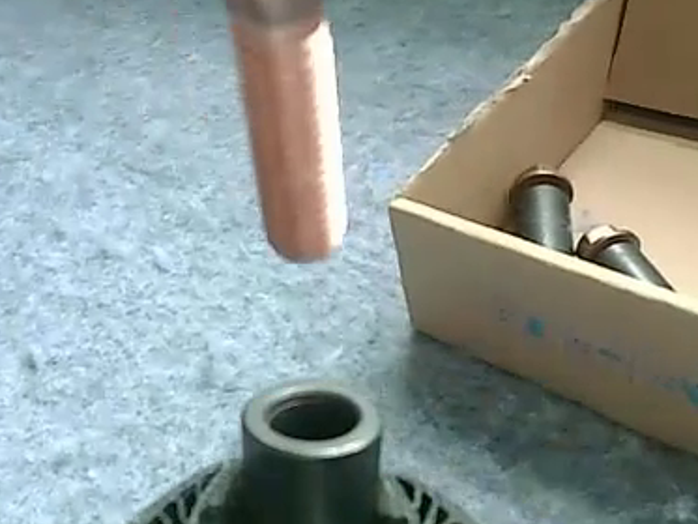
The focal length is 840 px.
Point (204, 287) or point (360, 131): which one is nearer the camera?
Point (204, 287)

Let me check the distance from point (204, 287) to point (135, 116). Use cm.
Around 13.2 cm

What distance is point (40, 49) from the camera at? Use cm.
Around 46.6 cm

